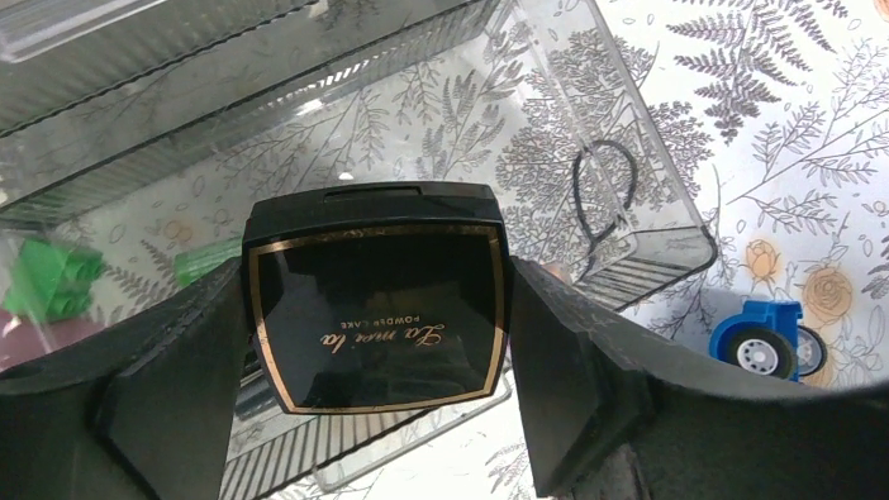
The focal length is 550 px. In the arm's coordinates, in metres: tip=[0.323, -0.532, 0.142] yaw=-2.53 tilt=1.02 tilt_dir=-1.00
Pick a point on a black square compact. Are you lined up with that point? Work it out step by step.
Black square compact: pixel (375, 318)
Where the gripper would land if lowered vertically: (387, 271)
Gap right in the image ≈ -0.004 m
Gap up in the image ≈ -0.012 m
Image right, in the arm's axes = (cos(yaw), sin(yaw)) = (cos(-2.53), sin(-2.53)) = (-0.819, -0.574)
Image up, in the arm's axes = (-sin(yaw), cos(yaw)) = (0.574, -0.819)
Move = gap right × image right + gap up × image up = -0.004 × (-0.819, -0.574) + (-0.012) × (0.574, -0.819) = (-0.004, 0.012) m
New position = tip + move = (0.323, -0.532) + (-0.004, 0.012) = (0.319, -0.520) m
Length of the move = √((-0.004)² + 0.012²) = 0.013 m
Lined up (within 0.02 m)? 0.013 < 0.02, so yes
